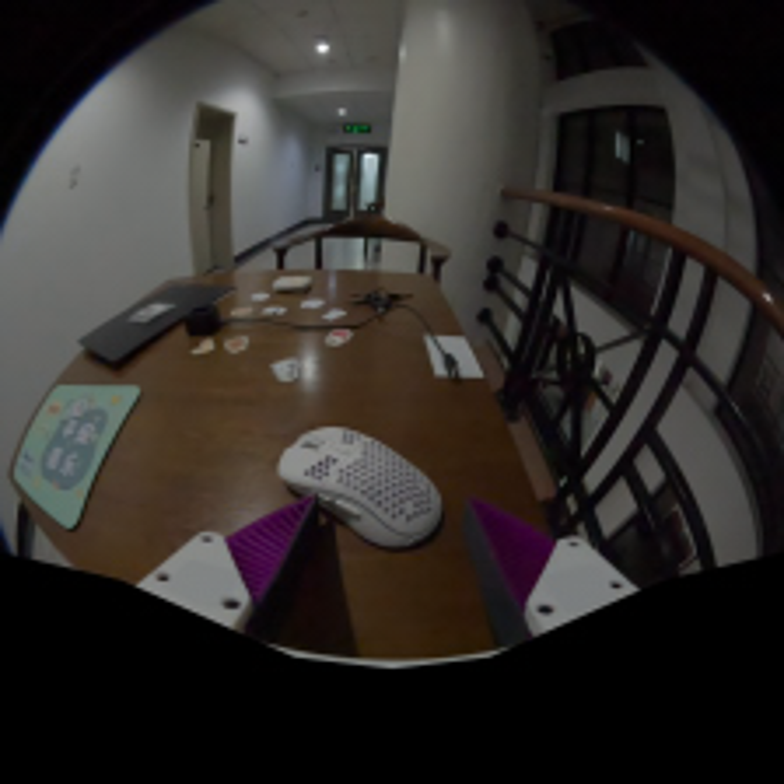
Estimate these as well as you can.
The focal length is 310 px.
width of the white mouse @ x=355, y=477: 6 cm
the white mouse @ x=355, y=477 camera distance: 19 cm
viewer distance to the dark laptop @ x=138, y=337: 35 cm
